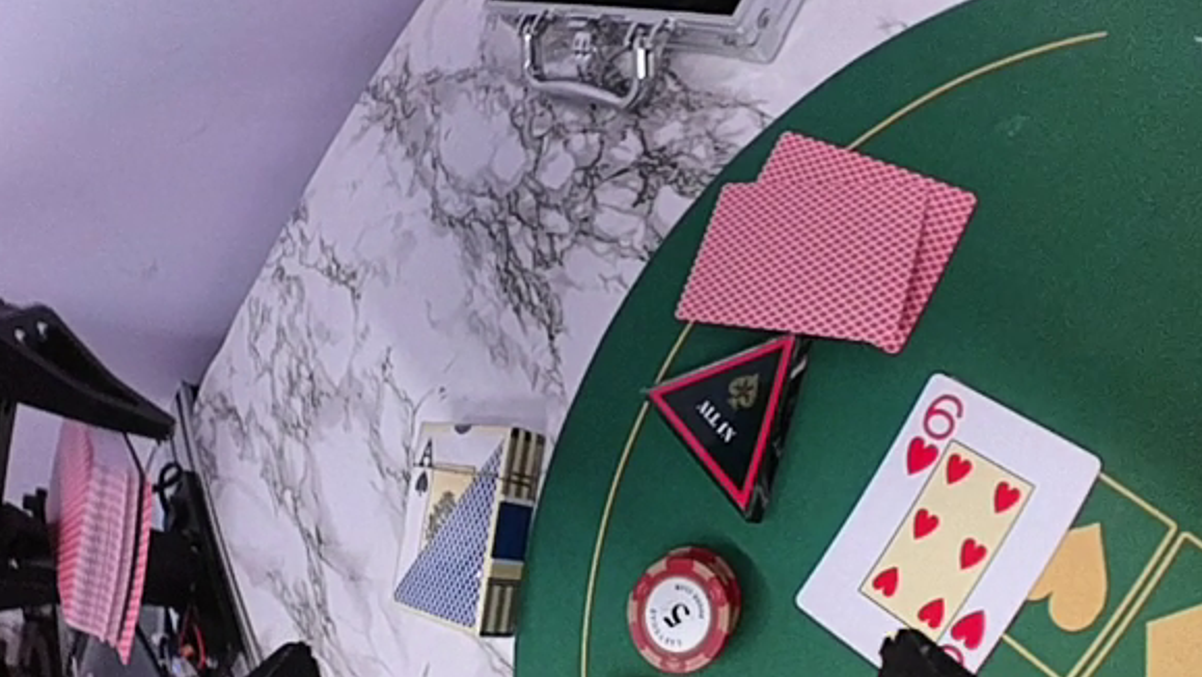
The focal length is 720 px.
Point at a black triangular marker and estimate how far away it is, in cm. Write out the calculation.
Location: (729, 405)
Edge pixels: (699, 458), (800, 375)
Size in pixels = √((800 - 699)² + (458 - 375)²) = 131 px
Real size ≈ 4.6 cm
Depth = focal length × real size / size in pixels = 720 × 4.6 / 131 = 25.3 cm
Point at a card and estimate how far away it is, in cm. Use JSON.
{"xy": [970, 503], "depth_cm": 19.2}
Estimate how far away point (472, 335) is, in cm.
36.5
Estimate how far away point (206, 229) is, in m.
0.58
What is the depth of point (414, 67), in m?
0.52
